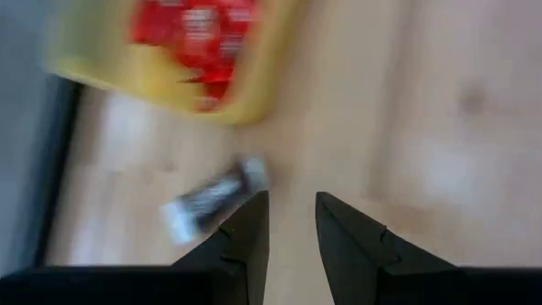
[request] Compute the depth of the surface at (x=189, y=189) in camera coordinates. Use inches.
[reply] approximately 8.2 inches
[request] Please tell me the depth of the surface at (x=138, y=34) as seen from the camera. Use inches.
[reply] approximately 7.9 inches
[request] How far does the surface at (x=237, y=96) lie from the point of view of this shot, in inches?
[reply] approximately 5.6 inches
[request] Could you figure out which of the surface at (x=71, y=28) and the surface at (x=361, y=274) is farther away?
[reply] the surface at (x=71, y=28)
[request] Depth check: which is nearer the camera, the surface at (x=526, y=242) or the surface at (x=151, y=223)?
[reply] the surface at (x=526, y=242)
[request] Measure how far the surface at (x=237, y=96) and the surface at (x=526, y=242) are from each other. Use inches.
[reply] approximately 6.7 inches
